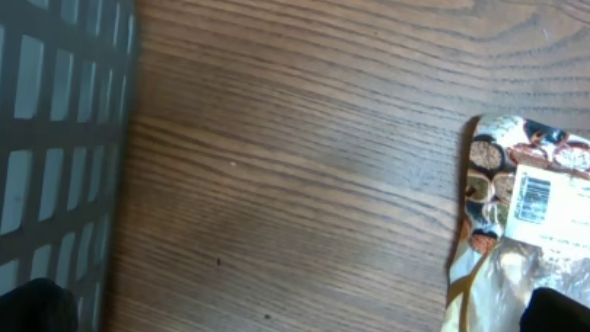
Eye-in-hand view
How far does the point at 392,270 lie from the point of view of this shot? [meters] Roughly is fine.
roughly 0.29 m
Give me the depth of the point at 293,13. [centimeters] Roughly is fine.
roughly 29 cm
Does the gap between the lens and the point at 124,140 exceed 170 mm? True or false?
true
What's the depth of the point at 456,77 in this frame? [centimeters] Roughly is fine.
roughly 28 cm
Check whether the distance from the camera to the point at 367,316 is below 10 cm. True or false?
false
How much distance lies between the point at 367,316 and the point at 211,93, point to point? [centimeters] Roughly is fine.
roughly 17 cm
